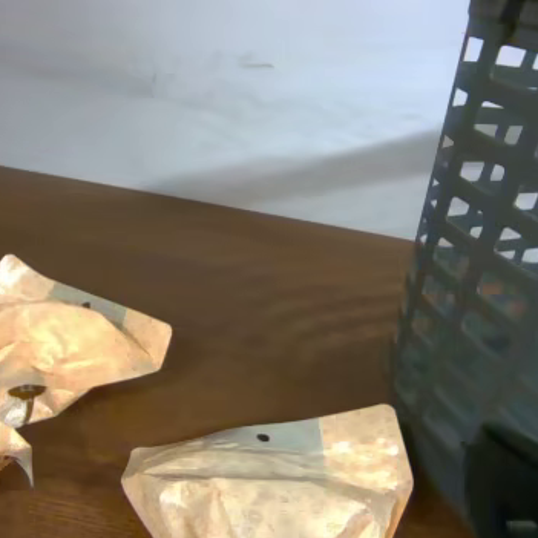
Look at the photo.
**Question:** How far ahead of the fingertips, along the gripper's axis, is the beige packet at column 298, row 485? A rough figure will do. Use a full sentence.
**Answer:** Along the gripper's pointing direction, the beige packet at column 298, row 485 lies ahead of the fingertips by 9 cm.

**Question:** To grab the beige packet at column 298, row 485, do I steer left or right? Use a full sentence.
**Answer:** With respect to the fingers, the beige packet at column 298, row 485 is located on the right.

